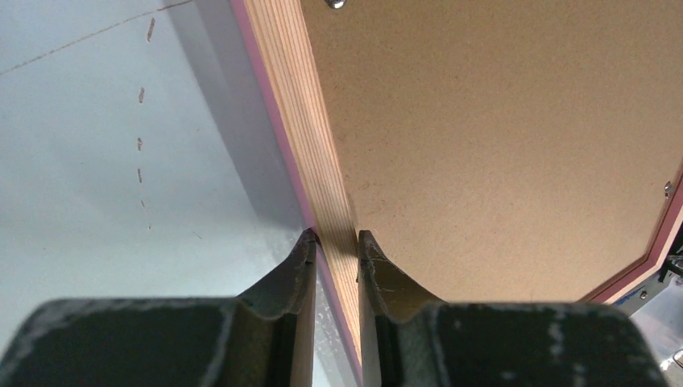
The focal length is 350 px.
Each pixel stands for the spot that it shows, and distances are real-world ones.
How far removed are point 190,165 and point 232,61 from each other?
3.8cm

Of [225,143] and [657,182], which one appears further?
[657,182]

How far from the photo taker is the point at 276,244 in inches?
5.94

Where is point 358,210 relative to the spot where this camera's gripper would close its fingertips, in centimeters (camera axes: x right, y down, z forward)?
(0.7, -1.2, 0.5)

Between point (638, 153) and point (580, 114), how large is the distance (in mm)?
92

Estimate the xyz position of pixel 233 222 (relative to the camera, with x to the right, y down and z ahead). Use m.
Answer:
(-0.044, 0.012, 0.137)

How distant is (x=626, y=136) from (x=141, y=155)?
277 millimetres

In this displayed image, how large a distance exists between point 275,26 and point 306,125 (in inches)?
1.29

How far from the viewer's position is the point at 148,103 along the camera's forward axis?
10.5 centimetres

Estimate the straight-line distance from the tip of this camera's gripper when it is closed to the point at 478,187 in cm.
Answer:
8.1

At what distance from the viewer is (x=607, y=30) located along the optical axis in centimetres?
17.4

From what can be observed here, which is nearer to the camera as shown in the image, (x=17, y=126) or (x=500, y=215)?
(x=17, y=126)

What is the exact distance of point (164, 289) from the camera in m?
0.137

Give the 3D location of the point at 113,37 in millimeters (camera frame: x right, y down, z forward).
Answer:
(-64, -43, 94)

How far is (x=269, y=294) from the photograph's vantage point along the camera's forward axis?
80 mm

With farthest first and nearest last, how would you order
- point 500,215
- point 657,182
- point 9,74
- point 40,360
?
point 657,182 → point 500,215 → point 9,74 → point 40,360

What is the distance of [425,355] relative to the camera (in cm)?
3.6

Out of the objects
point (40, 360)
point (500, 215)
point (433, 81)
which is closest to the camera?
point (40, 360)

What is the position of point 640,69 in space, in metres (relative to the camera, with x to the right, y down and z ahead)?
(0.173, -0.072, 0.201)

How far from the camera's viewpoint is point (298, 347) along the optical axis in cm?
6.1

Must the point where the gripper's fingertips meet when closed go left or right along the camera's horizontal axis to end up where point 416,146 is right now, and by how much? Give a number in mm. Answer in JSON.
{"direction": "right", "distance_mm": 33}

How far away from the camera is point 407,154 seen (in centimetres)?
15.2

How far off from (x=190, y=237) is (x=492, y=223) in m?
0.161

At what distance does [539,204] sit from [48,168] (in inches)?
9.39

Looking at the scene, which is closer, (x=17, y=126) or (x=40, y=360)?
(x=40, y=360)

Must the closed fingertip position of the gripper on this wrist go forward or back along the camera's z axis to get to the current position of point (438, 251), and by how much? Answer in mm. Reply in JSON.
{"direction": "forward", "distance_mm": 41}

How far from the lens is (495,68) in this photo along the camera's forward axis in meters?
0.152
